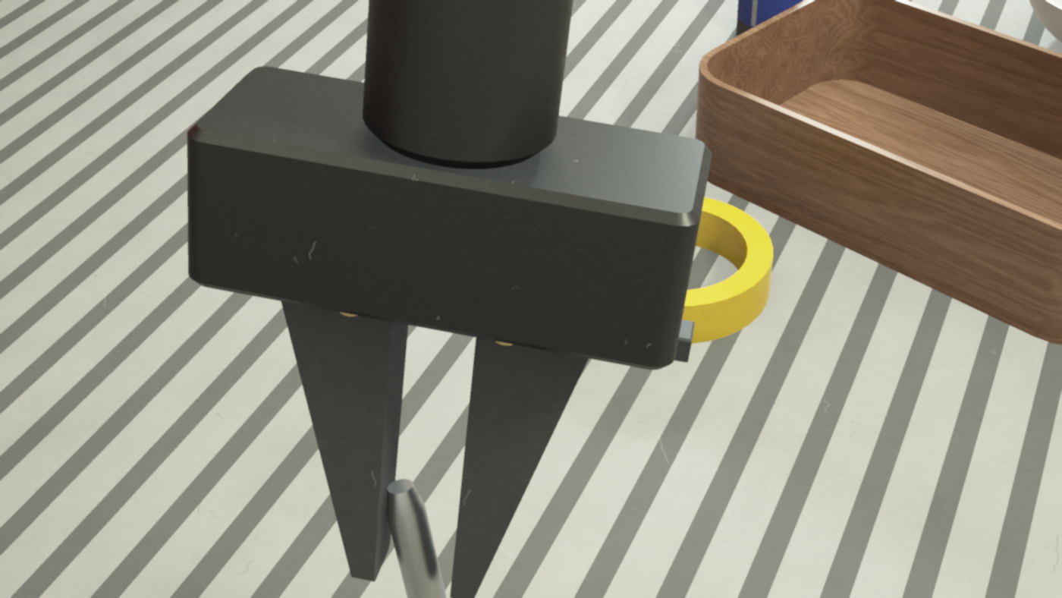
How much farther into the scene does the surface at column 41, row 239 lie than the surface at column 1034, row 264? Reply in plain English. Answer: Around 10.9 cm deeper.
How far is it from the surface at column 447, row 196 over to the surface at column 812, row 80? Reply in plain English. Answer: ~67.9 cm
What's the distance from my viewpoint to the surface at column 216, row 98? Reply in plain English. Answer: It's 94.2 cm away.
